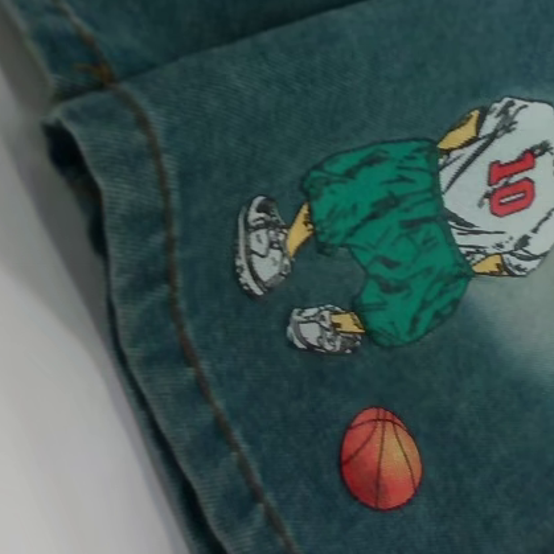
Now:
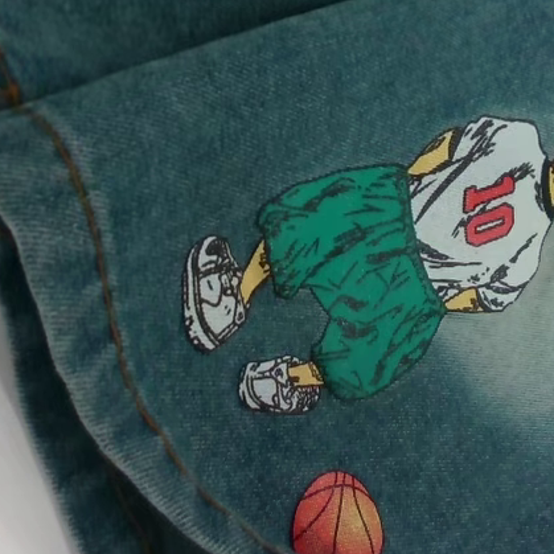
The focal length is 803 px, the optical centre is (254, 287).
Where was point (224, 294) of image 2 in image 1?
[271, 247]
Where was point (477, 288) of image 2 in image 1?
[502, 255]
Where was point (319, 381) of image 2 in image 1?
[360, 329]
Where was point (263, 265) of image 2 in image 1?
[307, 224]
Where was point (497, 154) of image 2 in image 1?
[519, 131]
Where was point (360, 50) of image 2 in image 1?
[391, 37]
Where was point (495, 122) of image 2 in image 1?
[516, 102]
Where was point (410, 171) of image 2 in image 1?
[439, 145]
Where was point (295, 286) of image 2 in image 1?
[335, 244]
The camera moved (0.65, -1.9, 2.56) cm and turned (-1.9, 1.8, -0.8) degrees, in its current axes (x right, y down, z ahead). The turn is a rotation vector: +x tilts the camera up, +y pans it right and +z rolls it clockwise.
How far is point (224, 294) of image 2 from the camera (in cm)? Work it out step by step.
In image 1: (271, 247)
Lens distortion: small
With the camera's turn undone = (271, 247) rotated by (1.9, -1.8, 0.8) degrees = (247, 220)
Disparity in y = 220 - 294 = -74 px
Pixels from centre = 220 - 287 = -67 px
Depth = (focal length × move down - pixels from centre × move ahead) / disparity = (803 × (-1.9) - (-67) × 2.56) / (-74) = (-1525.7 - (-171.52)) / (-74) = -1354.18 / (-74) = 18.3 cm
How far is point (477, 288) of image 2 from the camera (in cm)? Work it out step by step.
In image 1: (502, 255)
Lens distortion: small
With the camera's turn undone = (502, 255) rotated by (1.9, -1.8, 0.8) degrees = (476, 232)
Disparity in y = 232 - 288 = -56 px
Pixels from centre = 232 - 287 = -55 px
Depth = (focal length × move down - pixels from centre × move ahead) / disparity = (803 × (-1.9) - (-55) × 2.56) / (-56) = (-1525.7 - (-140.8)) / (-56) = -1384.9 / (-56) = 24.7 cm
